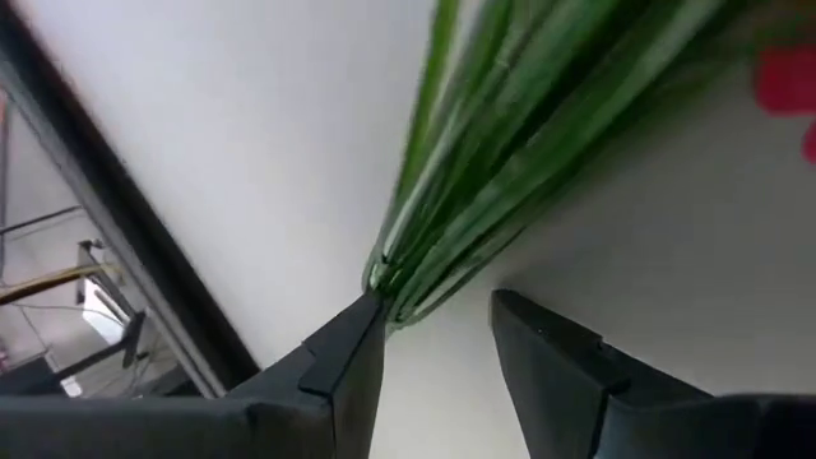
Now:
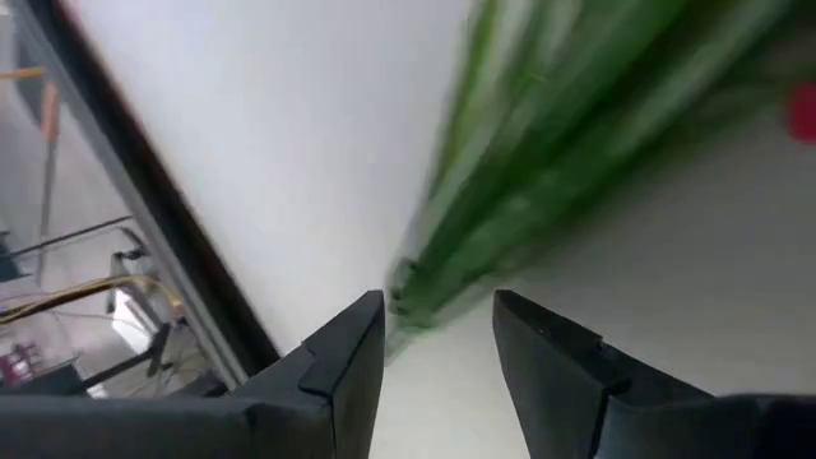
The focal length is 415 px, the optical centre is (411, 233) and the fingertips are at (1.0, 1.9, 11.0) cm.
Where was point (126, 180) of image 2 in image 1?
[75, 168]
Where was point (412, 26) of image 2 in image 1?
out of view
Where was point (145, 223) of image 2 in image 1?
[97, 215]
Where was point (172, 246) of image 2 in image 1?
[128, 239]
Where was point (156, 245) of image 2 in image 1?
[110, 237]
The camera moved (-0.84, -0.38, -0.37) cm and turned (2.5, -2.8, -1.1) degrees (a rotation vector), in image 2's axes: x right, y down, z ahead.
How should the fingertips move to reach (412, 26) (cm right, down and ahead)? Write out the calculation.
Same point in image 1: out of view, so can't triangulate
Estimated depth ≈ 10.1 cm
Right of the camera = (x − centre x) × depth / focal length = (412 − 411) × 10.1 / 415 = 0.0 cm
Down from the camera = (y − centre y) × depth / focal length = (26 − 233) × 10.1 / 415 = -5.0 cm
Offset = (right, down, depth) − fingertips = (0.0, -5.0, 10.1) − (1.0, 1.9, 11.0) = (-1.0, -6.9, -0.9) cm
Would the fingertips close on that exact spot? no
